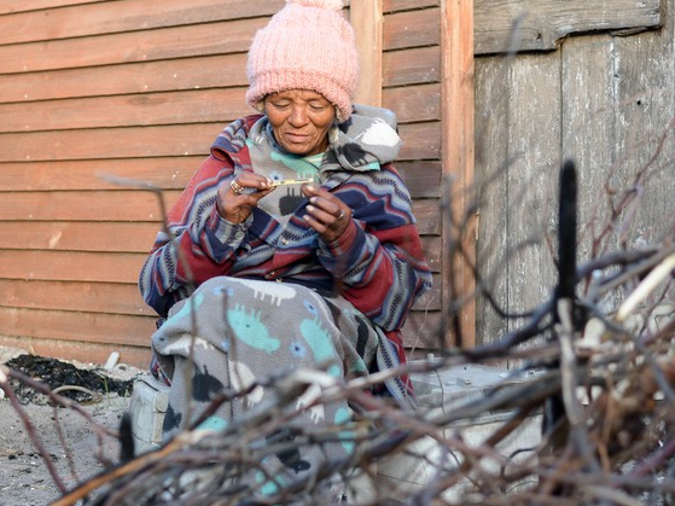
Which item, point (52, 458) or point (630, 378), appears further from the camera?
point (52, 458)

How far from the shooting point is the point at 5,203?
6289 millimetres

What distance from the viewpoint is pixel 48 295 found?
6094 millimetres

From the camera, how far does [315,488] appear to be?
54.9 inches

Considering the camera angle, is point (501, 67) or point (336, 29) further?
point (501, 67)

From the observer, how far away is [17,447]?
4249 millimetres

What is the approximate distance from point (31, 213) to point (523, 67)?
310 cm

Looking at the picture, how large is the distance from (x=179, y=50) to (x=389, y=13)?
4.21ft

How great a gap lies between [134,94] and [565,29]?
238 centimetres

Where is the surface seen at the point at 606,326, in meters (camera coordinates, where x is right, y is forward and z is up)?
(0.33, 1.31, -0.09)

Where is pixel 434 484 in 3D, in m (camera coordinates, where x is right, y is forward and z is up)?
(0.11, 1.18, -0.25)

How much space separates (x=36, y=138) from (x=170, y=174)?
44.1 inches

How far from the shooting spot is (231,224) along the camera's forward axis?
2867mm

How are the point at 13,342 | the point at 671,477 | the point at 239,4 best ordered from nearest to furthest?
the point at 671,477 → the point at 239,4 → the point at 13,342

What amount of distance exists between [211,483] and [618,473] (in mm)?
571

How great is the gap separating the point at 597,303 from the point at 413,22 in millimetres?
3224

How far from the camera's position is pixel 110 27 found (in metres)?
5.68

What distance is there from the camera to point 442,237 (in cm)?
439

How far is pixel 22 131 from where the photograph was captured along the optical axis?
6162 millimetres

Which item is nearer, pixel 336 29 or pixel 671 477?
pixel 671 477

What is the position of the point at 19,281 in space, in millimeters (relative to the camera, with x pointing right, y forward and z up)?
(-1831, 6252, -167)

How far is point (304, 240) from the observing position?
3.02 metres

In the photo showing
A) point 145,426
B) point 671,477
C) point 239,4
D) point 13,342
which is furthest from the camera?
point 13,342
